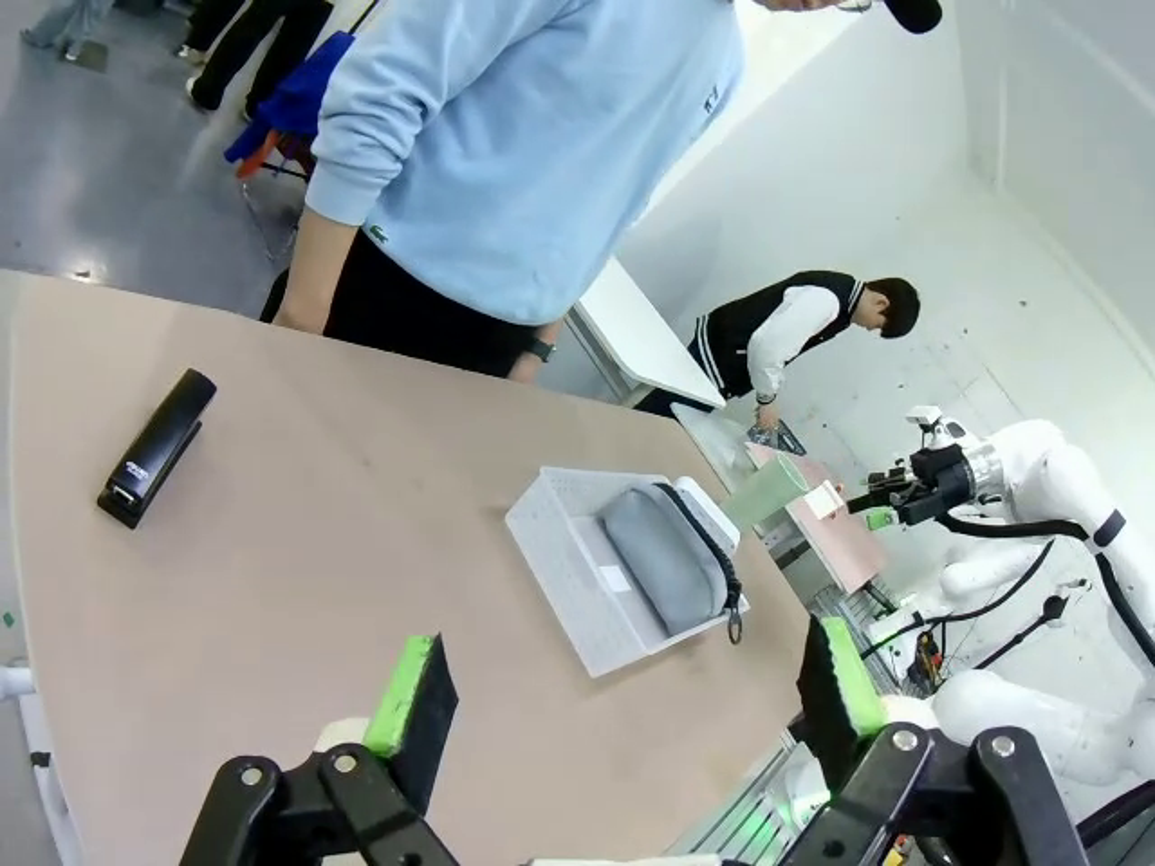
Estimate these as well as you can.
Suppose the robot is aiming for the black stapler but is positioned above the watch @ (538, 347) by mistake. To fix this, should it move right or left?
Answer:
Left
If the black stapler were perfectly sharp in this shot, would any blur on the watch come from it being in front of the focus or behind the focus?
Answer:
Behind the focus
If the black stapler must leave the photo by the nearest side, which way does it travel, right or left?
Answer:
Left
